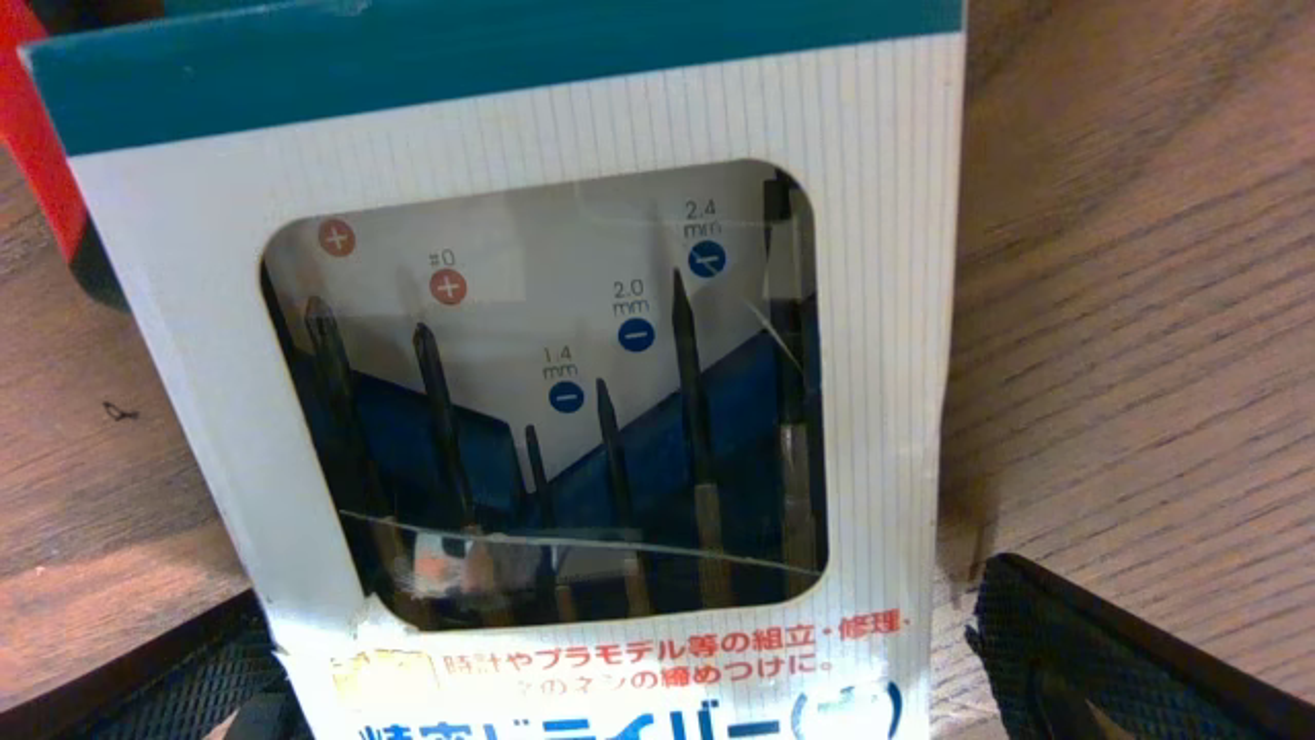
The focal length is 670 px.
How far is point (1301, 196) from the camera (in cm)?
8.1
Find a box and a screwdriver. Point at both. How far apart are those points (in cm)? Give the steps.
Box: at (531, 237), depth ≈ 7.0 cm
Screwdriver: at (714, 574), depth ≈ 7.2 cm
Offset in the image plane ≈ 4.1 cm
Depth offset = 7.2 − 7.0 = 0.2 cm
Total distance = √(offset in the image plane² + depth offset²) = √(4.1² + 0.2²) = 4.1 cm
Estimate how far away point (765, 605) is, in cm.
7.1
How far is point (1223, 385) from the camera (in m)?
0.090
